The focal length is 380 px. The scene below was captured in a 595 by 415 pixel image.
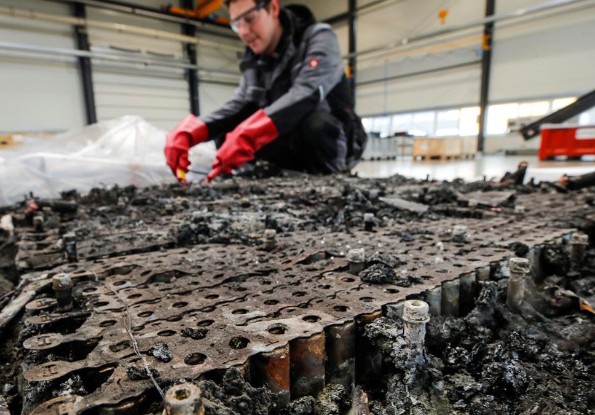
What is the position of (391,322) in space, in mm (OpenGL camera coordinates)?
(205, -253, -832)

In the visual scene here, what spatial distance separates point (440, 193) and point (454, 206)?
32 cm

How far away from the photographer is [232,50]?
13406mm

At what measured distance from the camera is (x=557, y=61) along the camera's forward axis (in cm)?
968

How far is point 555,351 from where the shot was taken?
889 mm

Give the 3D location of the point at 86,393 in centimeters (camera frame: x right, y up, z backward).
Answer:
(-36, -32, -64)

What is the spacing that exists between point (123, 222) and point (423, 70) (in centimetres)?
1183

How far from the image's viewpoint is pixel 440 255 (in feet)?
4.22

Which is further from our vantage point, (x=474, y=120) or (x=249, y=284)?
(x=474, y=120)

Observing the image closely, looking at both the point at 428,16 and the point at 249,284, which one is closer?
the point at 249,284

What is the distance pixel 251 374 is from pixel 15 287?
117 cm

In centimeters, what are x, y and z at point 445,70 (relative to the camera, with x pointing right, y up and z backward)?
(432, 398, -1149)

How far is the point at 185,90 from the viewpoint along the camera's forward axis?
41.6ft

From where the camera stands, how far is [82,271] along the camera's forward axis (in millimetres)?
1169

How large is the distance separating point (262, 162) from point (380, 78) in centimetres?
987

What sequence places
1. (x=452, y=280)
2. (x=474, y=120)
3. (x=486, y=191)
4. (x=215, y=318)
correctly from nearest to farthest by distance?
(x=215, y=318), (x=452, y=280), (x=486, y=191), (x=474, y=120)

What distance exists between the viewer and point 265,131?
3.28m

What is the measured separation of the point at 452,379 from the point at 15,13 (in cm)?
1210

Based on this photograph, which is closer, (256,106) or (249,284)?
(249,284)

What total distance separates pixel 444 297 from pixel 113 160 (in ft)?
12.2

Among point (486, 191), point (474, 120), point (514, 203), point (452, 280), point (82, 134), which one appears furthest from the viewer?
point (474, 120)

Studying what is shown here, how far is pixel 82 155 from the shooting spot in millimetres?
3812

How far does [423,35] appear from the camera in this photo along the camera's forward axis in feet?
36.3
